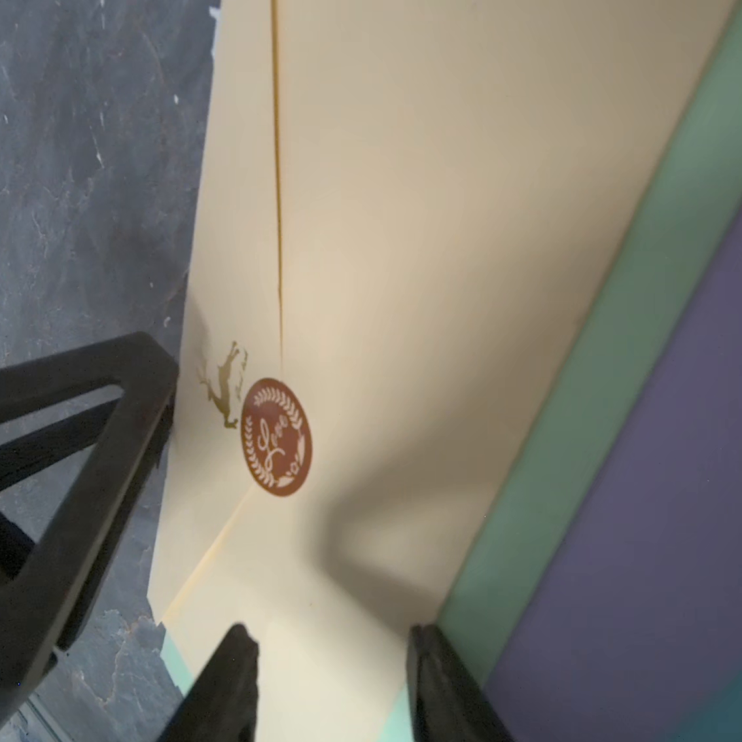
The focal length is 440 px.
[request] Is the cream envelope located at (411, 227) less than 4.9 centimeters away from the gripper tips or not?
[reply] no
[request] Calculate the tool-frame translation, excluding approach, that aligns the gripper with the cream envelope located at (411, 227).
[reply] 1.4 centimeters right; 7.6 centimeters up
